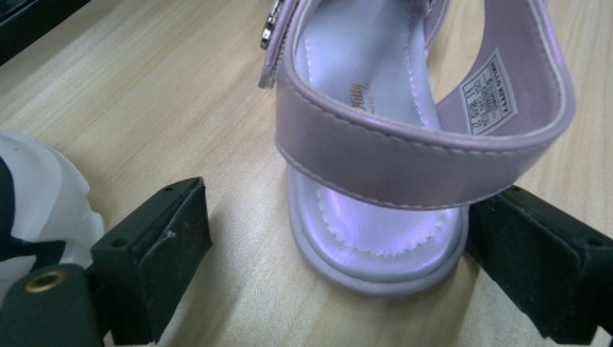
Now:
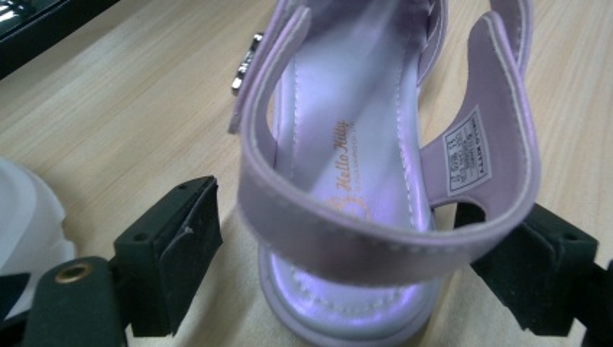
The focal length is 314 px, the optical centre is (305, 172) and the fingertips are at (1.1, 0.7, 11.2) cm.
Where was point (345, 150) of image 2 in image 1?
[364, 109]
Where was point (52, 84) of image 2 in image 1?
[57, 66]
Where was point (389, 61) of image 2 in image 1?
[396, 26]
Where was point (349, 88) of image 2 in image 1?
[359, 53]
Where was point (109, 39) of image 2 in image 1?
[108, 22]
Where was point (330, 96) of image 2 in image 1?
[342, 61]
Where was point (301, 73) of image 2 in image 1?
[311, 41]
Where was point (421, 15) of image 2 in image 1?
out of view
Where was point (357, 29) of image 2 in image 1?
out of view
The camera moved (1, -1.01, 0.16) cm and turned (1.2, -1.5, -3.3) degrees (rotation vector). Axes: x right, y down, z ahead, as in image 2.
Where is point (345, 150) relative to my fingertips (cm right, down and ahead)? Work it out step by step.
Match in image 1: (364, 109)
Lens distortion: small
Without the rotation = (364, 109) rotated by (-1.2, 1.5, 3.3) degrees = (376, 119)
Disparity in x = 376 − 345 = 31 px
Pixels from centre = 376 − 305 = 71 px
Depth = (focal length × move right − pixels from centre × move ahead) / disparity = (314 × 1 − 71 × 0.16) / 31 = (314 − 11.36) / 31 = 302.64 / 31 = 9.8 cm
Right of the camera = (x − centre x) × depth / focal length = (345 − 305) × 9.8 / 314 = 1.2 cm
Down from the camera = (y − centre y) × depth / focal length = (150 − 172) × 9.8 / 314 = -0.7 cm
From the fingertips = (right, down, depth) − fingertips = (1.2, -0.7, 9.8) − (1.1, 0.7, 11.2) = (0.1, -1.4, -1.4) cm
Would the fingertips close on that exact spot? maybe
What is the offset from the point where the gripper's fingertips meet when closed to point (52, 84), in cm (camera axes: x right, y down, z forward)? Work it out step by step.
Match in image 1: (57, 66)
Lens distortion: small
Without the rotation = (57, 66) rotated by (-1.2, 1.5, 3.3) degrees = (78, 62)
Disparity in x = 78 − 52 = 26 px
Pixels from centre = 78 − 305 = -227 px
Depth = (focal length × move right − pixels from centre × move ahead) / disparity = (314 × 1 − (-227) × 0.16) / 26 = (314 − (-36.32)) / 26 = 350.32 / 26 = 13.5 cm
Right of the camera = (x − centre x) × depth / focal length = (52 − 305) × 13.5 / 314 = -10.9 cm
Down from the camera = (y − centre y) × depth / focal length = (84 − 172) × 13.5 / 314 = -3.8 cm
From the fingertips = (right, down, depth) − fingertips = (-10.9, -3.8, 13.5) − (1.1, 0.7, 11.2) = (-12.0, -4.5, 2.3) cm
Would the fingertips close on that exact spot? no
